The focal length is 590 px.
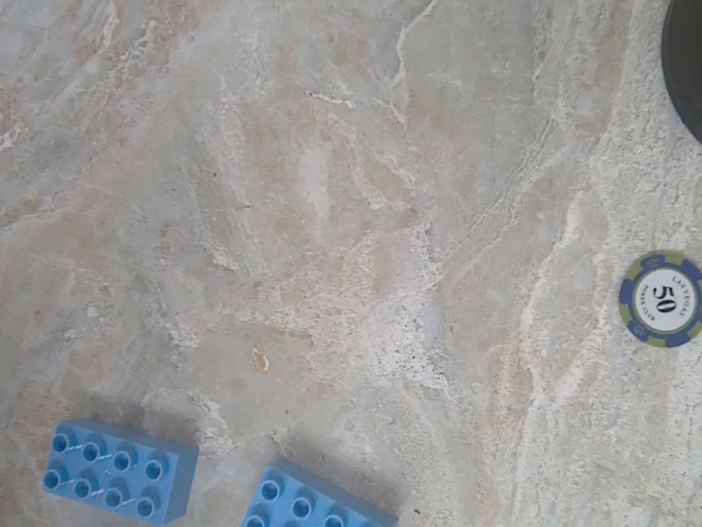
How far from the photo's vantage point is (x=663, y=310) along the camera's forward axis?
251 mm

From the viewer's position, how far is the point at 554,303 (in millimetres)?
264

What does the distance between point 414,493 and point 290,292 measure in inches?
4.30

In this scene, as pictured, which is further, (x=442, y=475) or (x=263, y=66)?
(x=263, y=66)

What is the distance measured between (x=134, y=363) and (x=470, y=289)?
174 mm

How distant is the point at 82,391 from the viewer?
32.3 cm

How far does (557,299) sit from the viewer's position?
0.264 meters

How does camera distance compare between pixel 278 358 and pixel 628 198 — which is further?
pixel 278 358

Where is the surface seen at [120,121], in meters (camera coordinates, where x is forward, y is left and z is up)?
(0.337, 0.117, 0.068)

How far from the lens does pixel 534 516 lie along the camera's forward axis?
255mm

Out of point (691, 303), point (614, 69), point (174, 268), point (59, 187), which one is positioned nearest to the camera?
point (691, 303)

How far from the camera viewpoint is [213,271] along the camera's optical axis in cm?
31.2

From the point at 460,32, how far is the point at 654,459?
211mm

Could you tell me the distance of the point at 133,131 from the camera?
13.16 inches

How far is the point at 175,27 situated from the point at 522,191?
0.658 feet

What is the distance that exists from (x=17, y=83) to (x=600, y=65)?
1.012 ft

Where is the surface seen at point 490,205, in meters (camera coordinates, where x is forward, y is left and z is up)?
(0.278, -0.068, 0.025)

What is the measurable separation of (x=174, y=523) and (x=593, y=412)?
0.688 feet

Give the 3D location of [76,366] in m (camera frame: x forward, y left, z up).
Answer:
(0.326, 0.137, -0.051)

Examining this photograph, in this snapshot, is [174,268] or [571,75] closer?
[571,75]

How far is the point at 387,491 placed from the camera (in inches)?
10.81

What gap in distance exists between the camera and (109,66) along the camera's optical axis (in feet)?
1.126

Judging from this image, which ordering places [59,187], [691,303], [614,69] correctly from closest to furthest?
[691,303], [614,69], [59,187]
